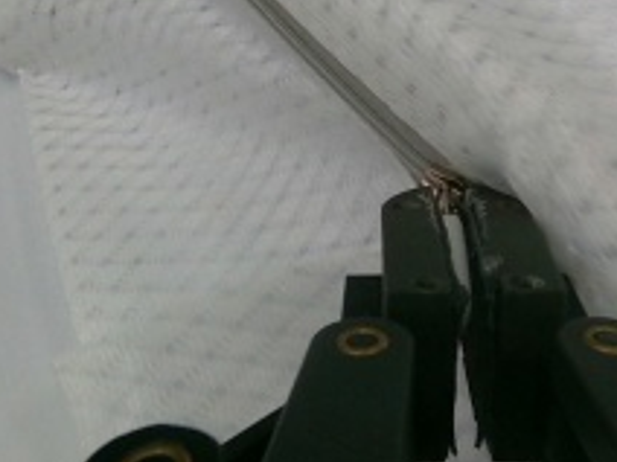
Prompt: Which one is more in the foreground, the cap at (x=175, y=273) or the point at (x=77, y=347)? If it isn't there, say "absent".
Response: absent

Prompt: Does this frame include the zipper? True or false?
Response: True

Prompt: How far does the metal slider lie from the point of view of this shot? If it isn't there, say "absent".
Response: 10.0 cm

